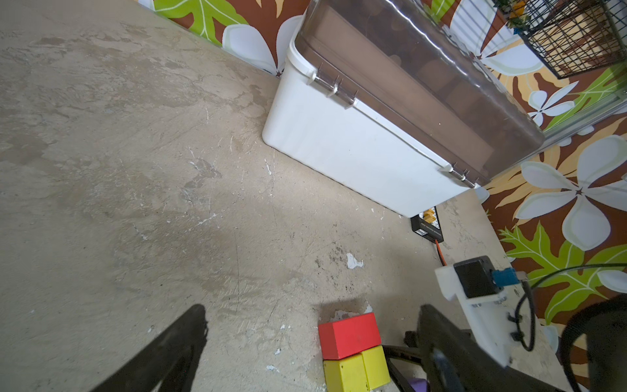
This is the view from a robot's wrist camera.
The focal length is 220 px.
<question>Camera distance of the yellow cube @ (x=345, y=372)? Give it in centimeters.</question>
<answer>20.6</answer>
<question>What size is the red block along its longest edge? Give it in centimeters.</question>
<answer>6.6</answer>
